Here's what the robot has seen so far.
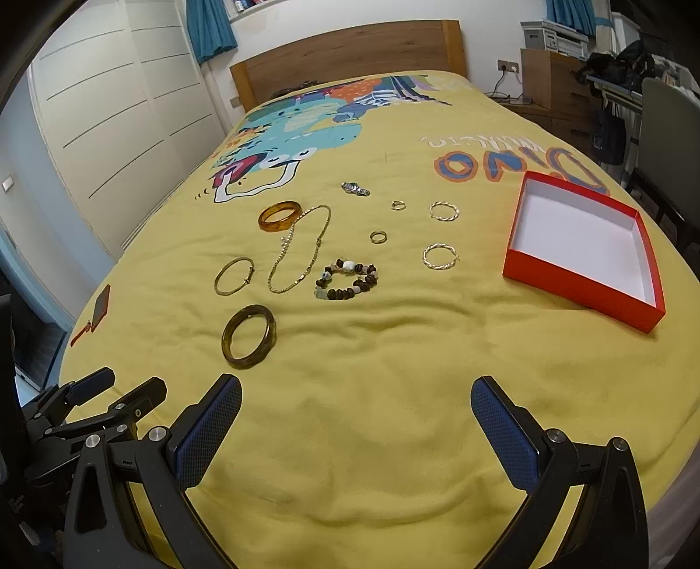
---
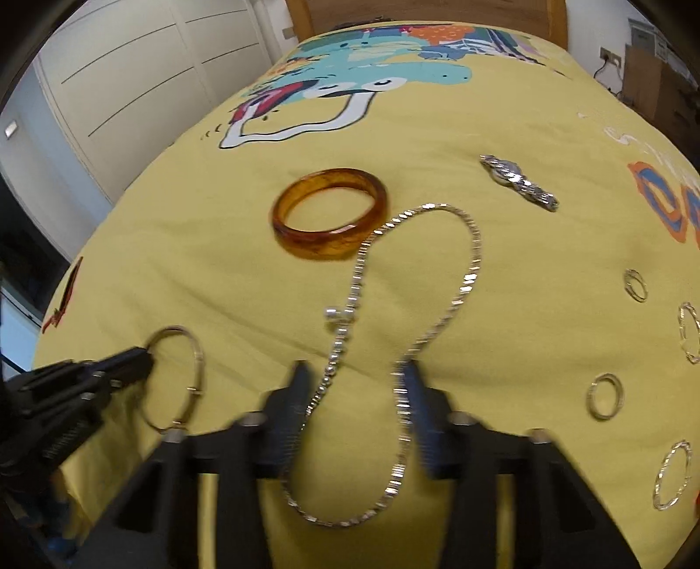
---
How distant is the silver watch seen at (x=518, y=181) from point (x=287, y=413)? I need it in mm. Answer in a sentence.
Point (x=287, y=413) and the silver watch seen at (x=518, y=181) sit about 187mm from each other.
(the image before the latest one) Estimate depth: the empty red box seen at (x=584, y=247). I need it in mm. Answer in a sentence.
From the lens, the empty red box seen at (x=584, y=247) is about 248mm away.
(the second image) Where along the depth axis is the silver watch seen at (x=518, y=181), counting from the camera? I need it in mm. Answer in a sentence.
From where the picture was taken, the silver watch seen at (x=518, y=181) is about 145mm away.
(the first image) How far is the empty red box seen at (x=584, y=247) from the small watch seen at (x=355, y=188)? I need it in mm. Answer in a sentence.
The segment joining the empty red box seen at (x=584, y=247) and the small watch seen at (x=355, y=188) has a length of 359mm.
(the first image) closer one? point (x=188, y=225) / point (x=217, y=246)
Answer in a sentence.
Comparing how far point (x=188, y=225) and point (x=217, y=246) are from the camera, the nearer is point (x=217, y=246).
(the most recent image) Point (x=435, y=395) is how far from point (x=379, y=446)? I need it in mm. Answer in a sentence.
Taking depth into account, point (x=379, y=446) and point (x=435, y=395) are 30mm apart.
